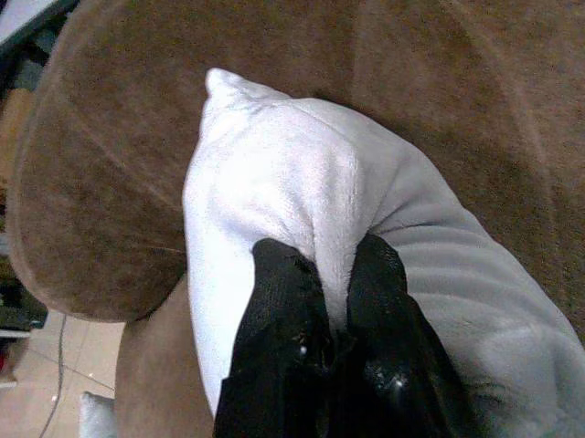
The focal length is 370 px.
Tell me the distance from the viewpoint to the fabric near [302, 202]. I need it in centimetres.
approx. 8.7 centimetres
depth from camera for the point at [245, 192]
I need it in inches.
approx. 4.3 inches
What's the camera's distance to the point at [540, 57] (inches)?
approx. 7.0 inches
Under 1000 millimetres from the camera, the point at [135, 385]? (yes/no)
yes
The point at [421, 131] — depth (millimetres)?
approx. 221 millimetres
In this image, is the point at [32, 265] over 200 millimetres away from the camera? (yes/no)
yes
